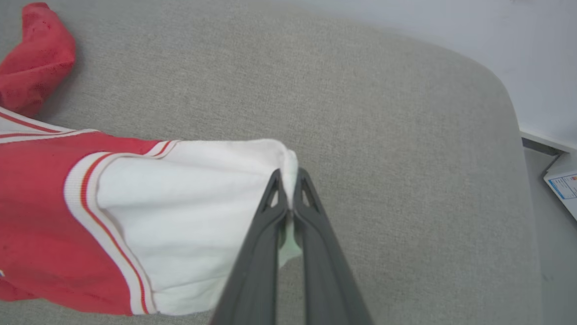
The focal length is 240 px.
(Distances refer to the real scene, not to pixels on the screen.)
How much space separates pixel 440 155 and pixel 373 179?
0.092m

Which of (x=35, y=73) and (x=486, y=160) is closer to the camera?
(x=35, y=73)

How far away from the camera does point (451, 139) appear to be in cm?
27.7

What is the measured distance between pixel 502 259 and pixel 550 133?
0.728 meters

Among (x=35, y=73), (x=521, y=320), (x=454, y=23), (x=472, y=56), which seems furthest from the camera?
(x=472, y=56)

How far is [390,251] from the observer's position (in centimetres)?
22.1

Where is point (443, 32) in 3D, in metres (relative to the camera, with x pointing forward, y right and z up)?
(0.483, 0.317, 0.265)

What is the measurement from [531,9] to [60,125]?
0.714 metres

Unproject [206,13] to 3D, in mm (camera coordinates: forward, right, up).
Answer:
(289, -100, 182)

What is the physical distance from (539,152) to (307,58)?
913 mm

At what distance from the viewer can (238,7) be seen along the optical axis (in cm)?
30.4

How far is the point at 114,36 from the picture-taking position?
0.253 metres

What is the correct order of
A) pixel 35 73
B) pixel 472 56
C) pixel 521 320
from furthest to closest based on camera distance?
pixel 472 56
pixel 521 320
pixel 35 73

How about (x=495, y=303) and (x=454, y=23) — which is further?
(x=454, y=23)

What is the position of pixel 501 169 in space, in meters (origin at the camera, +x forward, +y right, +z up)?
(0.278, 0.250, -0.008)

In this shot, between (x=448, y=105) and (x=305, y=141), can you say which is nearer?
(x=305, y=141)

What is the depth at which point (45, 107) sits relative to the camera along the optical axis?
215 mm

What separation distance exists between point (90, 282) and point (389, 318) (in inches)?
9.24

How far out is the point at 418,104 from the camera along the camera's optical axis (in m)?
0.288

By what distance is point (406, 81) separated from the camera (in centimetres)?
30.0

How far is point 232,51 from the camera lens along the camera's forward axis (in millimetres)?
270

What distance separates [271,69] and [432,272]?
26.2 cm

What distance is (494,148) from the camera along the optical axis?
28.8cm
